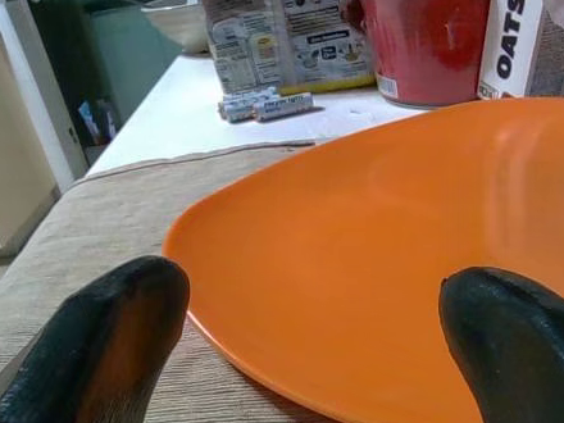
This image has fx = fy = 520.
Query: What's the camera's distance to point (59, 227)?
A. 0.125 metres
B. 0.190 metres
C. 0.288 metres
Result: C.
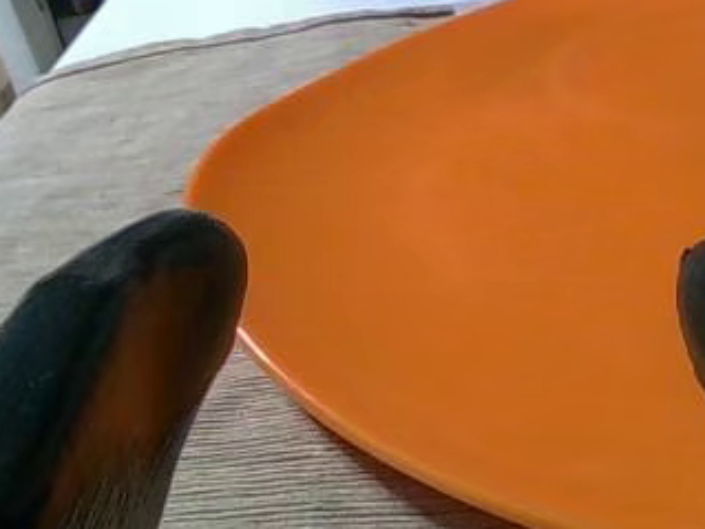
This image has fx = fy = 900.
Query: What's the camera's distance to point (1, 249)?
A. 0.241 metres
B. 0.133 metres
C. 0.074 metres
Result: A.
